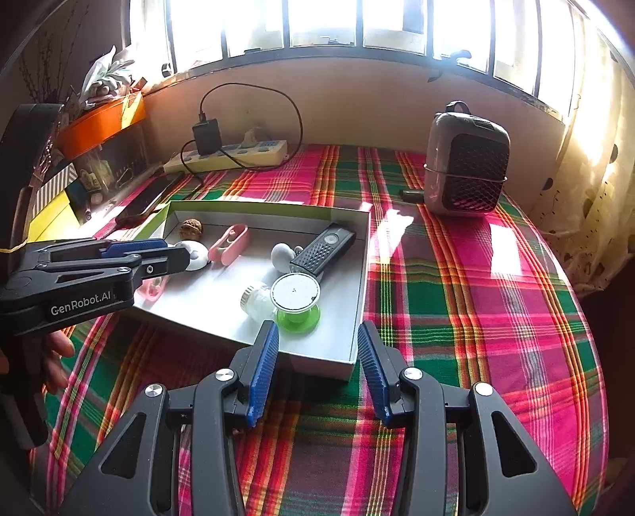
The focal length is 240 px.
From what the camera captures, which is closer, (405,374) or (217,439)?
(217,439)

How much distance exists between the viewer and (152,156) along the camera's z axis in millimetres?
498

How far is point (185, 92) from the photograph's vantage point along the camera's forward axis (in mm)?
399

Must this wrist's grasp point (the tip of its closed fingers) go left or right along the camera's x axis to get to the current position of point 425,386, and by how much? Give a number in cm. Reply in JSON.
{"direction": "right", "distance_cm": 3.5}

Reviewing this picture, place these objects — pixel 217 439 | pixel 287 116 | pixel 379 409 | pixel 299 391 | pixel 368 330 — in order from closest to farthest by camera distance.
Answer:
pixel 217 439, pixel 379 409, pixel 368 330, pixel 299 391, pixel 287 116

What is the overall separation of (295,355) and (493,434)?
108 millimetres

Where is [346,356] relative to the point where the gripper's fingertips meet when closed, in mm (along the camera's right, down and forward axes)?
(20, 27, 33)

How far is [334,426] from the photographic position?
0.129 metres

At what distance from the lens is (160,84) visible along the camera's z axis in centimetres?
38.1

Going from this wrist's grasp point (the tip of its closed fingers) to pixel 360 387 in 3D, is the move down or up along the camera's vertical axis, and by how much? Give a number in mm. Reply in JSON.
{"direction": "down", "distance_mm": 45}

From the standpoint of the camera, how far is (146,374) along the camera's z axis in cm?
14.8

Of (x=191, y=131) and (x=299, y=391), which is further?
(x=191, y=131)

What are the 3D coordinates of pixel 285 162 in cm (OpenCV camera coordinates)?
(-5.5, -18.1, 40.0)

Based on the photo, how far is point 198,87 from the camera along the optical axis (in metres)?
0.393

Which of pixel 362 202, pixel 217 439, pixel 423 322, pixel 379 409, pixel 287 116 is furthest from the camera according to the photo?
pixel 287 116

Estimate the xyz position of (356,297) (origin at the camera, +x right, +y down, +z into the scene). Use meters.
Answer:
(0.033, 0.026, 0.198)

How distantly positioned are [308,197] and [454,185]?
0.611 feet

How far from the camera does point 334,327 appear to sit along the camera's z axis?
0.180 metres

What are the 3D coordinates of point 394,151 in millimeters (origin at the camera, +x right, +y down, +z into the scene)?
(162, -239, 452)

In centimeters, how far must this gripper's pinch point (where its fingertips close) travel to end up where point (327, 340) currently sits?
4.7

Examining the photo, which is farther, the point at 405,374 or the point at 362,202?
the point at 362,202

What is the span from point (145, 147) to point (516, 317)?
786 millimetres

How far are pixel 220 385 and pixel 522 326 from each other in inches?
9.75

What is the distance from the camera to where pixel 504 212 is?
0.301 meters

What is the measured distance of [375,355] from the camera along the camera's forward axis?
8.9 centimetres

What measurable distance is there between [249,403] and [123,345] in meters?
0.184
